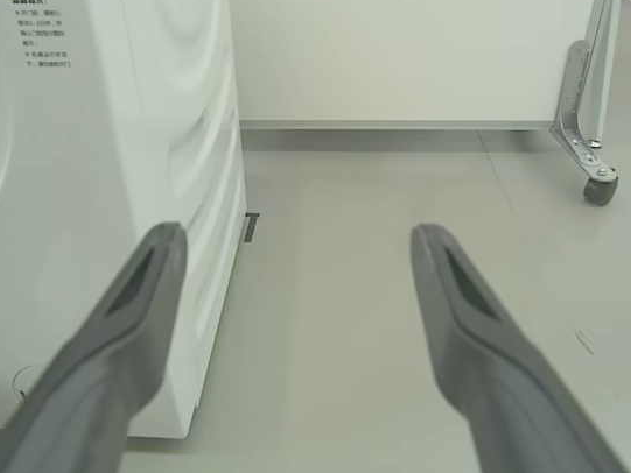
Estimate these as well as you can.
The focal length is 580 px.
Question: Tell me: the spot at pixel [264, 360] or the spot at pixel [176, 53], which is nearer the camera?
A. the spot at pixel [176, 53] B. the spot at pixel [264, 360]
Answer: A

Question: In terms of depth, which comes first from the camera: the spot at pixel [147, 9] or the spot at pixel [102, 426]?
A. the spot at pixel [102, 426] B. the spot at pixel [147, 9]
Answer: A

Question: How far back from the lens is the spot at pixel [228, 417]?
A. 9.6 cm B. 18.1 cm C. 34.1 cm D. 64.1 cm
Answer: D

Question: Give me the depth of the spot at pixel [211, 132].
A. 112.8 cm B. 67.8 cm C. 187.6 cm
Answer: B

